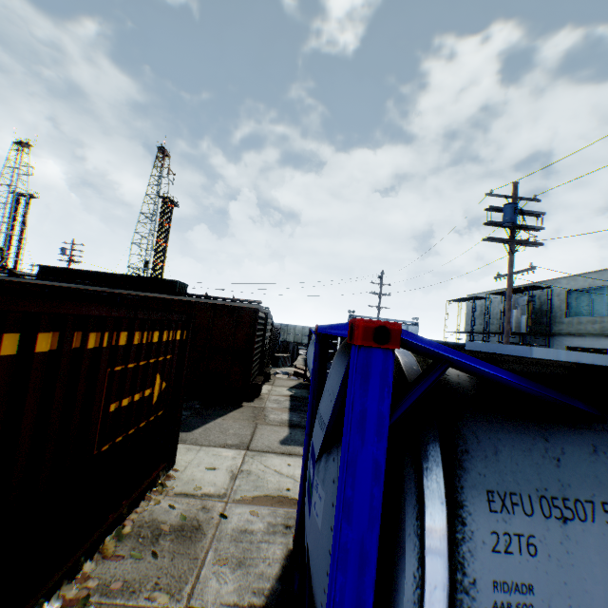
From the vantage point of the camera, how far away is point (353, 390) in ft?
4.87

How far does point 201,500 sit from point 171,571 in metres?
1.44

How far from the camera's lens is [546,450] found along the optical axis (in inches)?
67.6

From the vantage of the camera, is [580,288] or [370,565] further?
[580,288]

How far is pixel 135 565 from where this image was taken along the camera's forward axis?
3531mm

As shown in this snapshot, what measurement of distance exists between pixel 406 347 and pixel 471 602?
1.24 meters

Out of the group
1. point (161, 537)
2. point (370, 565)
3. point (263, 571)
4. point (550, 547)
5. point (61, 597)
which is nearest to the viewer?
point (370, 565)

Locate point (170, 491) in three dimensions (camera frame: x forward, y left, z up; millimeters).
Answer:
(5074, 2228, -3132)

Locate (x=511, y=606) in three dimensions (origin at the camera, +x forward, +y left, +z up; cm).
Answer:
(146, -100, -146)

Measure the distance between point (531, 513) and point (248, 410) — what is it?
952cm

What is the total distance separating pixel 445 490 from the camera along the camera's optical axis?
159cm

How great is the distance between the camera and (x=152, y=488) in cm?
507

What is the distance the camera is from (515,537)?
1535 millimetres

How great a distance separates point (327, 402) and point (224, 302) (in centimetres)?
986

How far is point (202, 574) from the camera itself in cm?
352

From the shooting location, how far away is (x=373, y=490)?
4.76ft

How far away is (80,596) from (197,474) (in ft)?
8.76

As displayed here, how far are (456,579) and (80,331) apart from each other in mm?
3509

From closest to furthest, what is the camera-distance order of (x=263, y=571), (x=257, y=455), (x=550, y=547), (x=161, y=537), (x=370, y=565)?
(x=370, y=565), (x=550, y=547), (x=263, y=571), (x=161, y=537), (x=257, y=455)

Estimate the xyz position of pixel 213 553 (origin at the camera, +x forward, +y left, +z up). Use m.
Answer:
(3.85, 1.15, -3.16)

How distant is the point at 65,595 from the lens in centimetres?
305

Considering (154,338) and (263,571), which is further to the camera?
(154,338)

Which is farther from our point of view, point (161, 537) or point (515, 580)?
point (161, 537)
